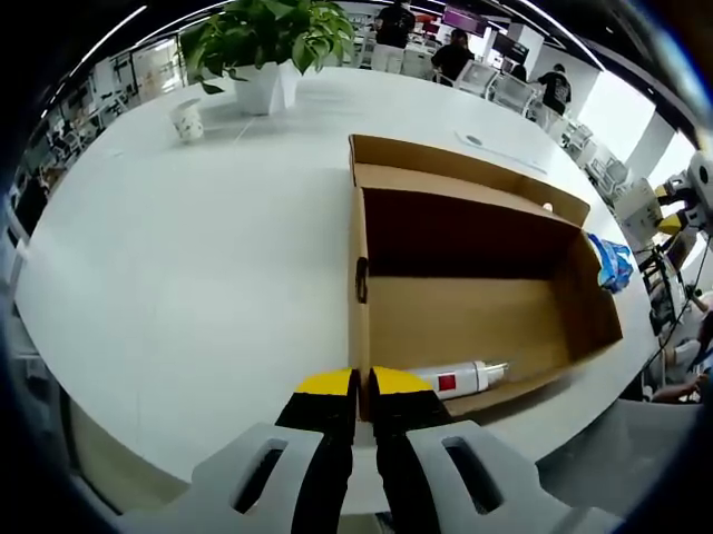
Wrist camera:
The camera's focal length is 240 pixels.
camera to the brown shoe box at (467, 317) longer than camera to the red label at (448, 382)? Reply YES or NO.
YES
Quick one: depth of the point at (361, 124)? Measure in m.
About 0.407 m
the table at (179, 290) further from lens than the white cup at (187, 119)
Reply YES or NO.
NO
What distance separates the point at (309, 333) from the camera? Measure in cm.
About 19.6 cm
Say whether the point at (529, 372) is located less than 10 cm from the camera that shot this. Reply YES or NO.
NO
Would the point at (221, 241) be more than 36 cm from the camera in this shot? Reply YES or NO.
NO
